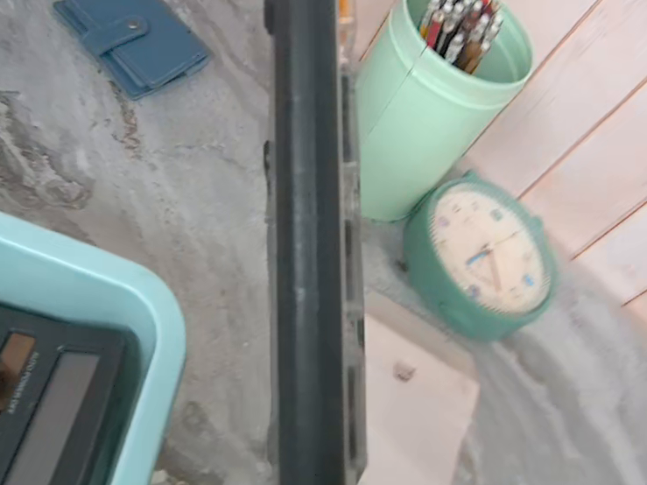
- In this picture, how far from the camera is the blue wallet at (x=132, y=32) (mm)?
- roughly 470 mm
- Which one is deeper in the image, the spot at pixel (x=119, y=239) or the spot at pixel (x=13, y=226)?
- the spot at pixel (x=119, y=239)
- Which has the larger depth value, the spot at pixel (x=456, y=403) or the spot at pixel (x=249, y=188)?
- the spot at pixel (x=249, y=188)
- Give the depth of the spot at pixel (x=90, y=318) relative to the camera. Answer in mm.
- roughly 247 mm
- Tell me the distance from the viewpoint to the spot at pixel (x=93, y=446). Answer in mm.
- roughly 228 mm
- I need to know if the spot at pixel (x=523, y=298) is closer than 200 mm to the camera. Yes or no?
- no
